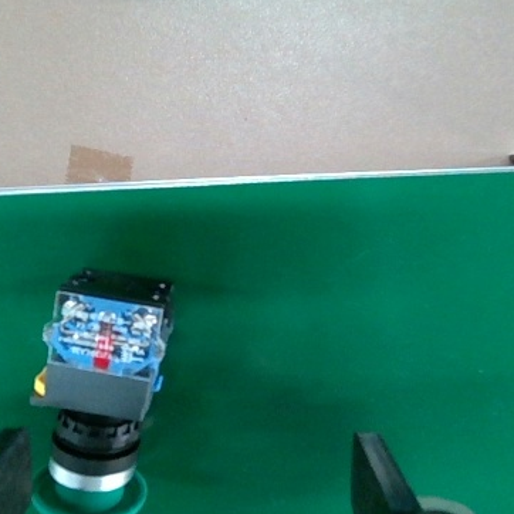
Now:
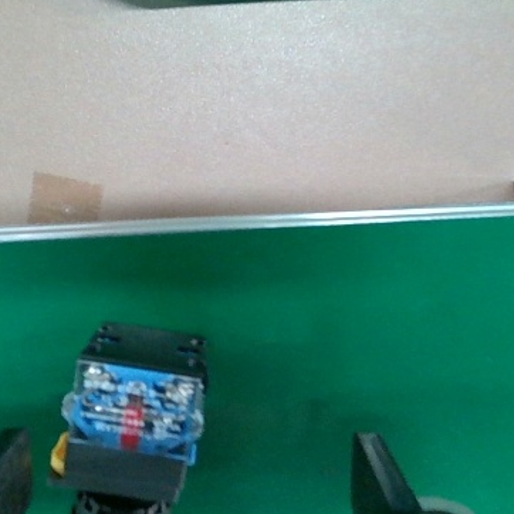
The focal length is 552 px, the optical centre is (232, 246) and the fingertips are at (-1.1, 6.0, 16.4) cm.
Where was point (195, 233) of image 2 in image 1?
[197, 187]
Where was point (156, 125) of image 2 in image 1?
[182, 102]
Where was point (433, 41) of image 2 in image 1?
[434, 27]
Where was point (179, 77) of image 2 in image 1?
[204, 59]
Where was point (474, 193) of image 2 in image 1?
[472, 163]
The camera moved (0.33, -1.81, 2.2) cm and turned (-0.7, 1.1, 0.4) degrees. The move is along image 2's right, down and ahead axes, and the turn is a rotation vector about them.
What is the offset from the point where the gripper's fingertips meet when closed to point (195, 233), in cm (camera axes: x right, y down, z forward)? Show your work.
Same point in image 1: (197, 187)
Lens distortion: small
Without the rotation = (197, 187) rotated by (0.7, -1.1, -0.4) degrees = (186, 180)
Disparity in y = 180 - 233 = -53 px
Pixels from centre = 180 - 246 = -66 px
Depth = (focal length * move down - pixels from centre * move ahead) / disparity = (552 * (-1.81) - (-66) * 2.2) / (-53) = (-999.12 - (-145.2)) / (-53) = -853.92 / (-53) = 16.1 cm
Right of the camera = (x - centre x) * depth / focal length = (195 - 232) * 16.1 / 552 = -1.1 cm
Down from the camera = (y - centre y) * depth / focal length = (233 - 246) * 16.1 / 552 = -0.4 cm
Offset = (right, down, depth) - fingertips = (-1.1, -0.4, 16.1) - (-1.1, 6.0, 16.4) = (0.0, -6.4, -0.3) cm
Between the fingers? no
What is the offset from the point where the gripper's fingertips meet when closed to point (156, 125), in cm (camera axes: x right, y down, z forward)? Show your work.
Same point in image 1: (182, 102)
Lens distortion: small
Without the rotation = (182, 102) rotated by (0.7, -1.1, -0.4) degrees = (170, 95)
Disparity in y = 95 - 125 = -30 px
Pixels from centre = 95 - 246 = -151 px
Depth = (focal length * move down - pixels from centre * move ahead) / disparity = (552 * (-1.81) - (-151) * 2.2) / (-30) = (-999.12 - (-332.2)) / (-30) = -666.92 / (-30) = 22.2 cm
Right of the camera = (x - centre x) * depth / focal length = (156 - 232) * 22.2 / 552 = -3.1 cm
Down from the camera = (y - centre y) * depth / focal length = (125 - 246) * 22.2 / 552 = -4.9 cm
Offset = (right, down, depth) - fingertips = (-3.1, -4.9, 22.2) - (-1.1, 6.0, 16.4) = (-2.0, -10.9, 5.8) cm
Between the fingers? no
